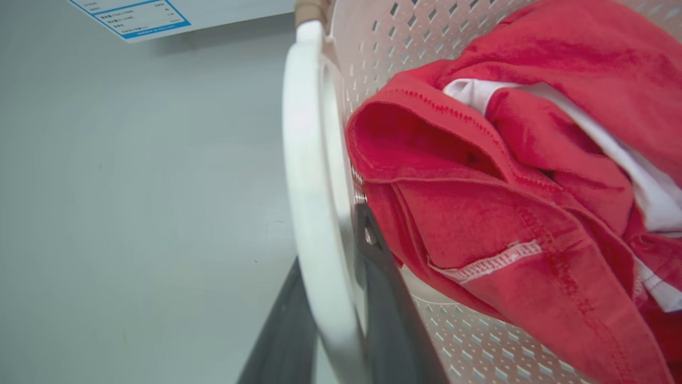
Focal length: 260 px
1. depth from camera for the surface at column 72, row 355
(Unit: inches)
10.6in
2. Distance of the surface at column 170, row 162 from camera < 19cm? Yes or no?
no
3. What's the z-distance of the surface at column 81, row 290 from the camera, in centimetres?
26.9cm
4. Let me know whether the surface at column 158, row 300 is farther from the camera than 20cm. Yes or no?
yes
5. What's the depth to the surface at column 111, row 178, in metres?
0.268m
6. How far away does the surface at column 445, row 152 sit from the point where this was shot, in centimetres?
12.3cm
